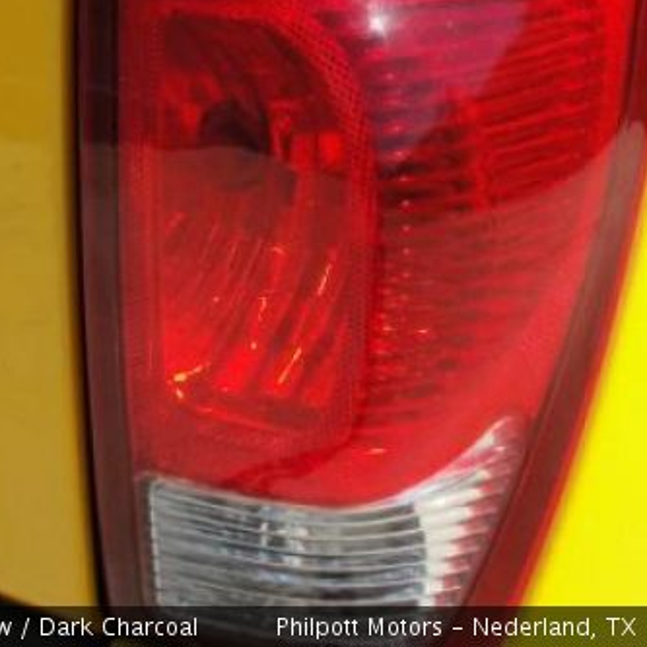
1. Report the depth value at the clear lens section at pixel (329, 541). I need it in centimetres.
Around 105.3 cm
